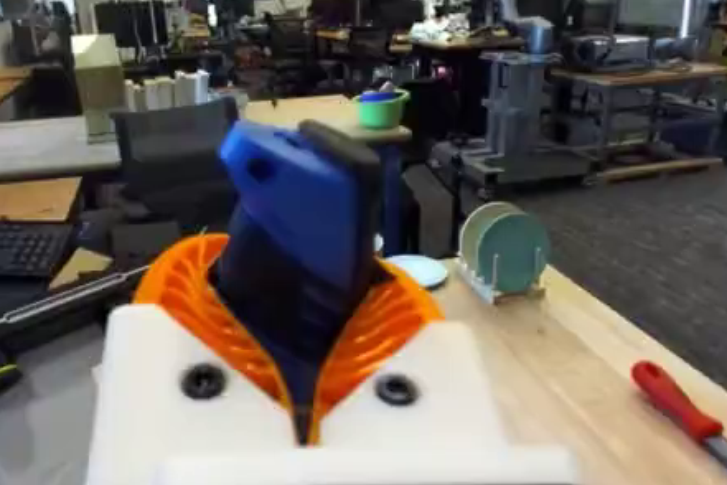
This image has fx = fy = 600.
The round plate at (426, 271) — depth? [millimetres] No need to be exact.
Approximately 952 millimeters
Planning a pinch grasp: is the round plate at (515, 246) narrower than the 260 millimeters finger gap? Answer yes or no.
Yes
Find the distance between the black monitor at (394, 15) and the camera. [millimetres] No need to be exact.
Approximately 5618 millimeters
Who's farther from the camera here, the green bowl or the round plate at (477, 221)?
The green bowl
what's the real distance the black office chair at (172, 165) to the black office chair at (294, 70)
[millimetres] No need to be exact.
Approximately 3620 millimeters
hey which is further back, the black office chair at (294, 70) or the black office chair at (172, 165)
The black office chair at (294, 70)
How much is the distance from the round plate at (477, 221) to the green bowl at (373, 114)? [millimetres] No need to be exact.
Approximately 1632 millimeters
